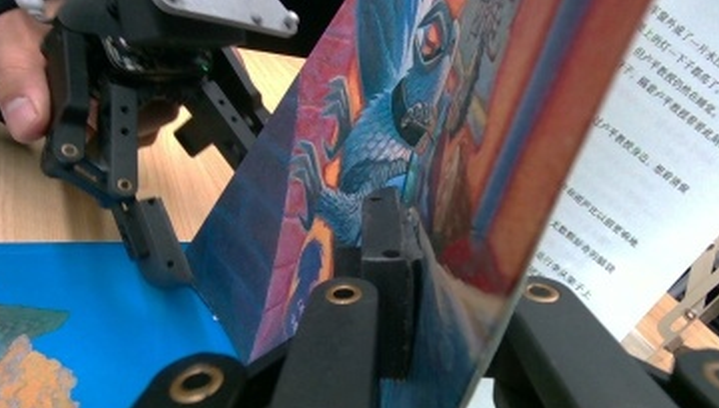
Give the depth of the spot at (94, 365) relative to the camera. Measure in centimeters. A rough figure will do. 18cm
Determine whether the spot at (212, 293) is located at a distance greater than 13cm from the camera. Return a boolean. True
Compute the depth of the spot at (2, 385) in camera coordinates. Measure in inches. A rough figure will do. 6in
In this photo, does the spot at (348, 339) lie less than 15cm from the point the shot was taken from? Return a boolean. True
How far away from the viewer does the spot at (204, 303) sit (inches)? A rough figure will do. 8in
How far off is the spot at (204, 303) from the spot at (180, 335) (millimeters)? 20mm
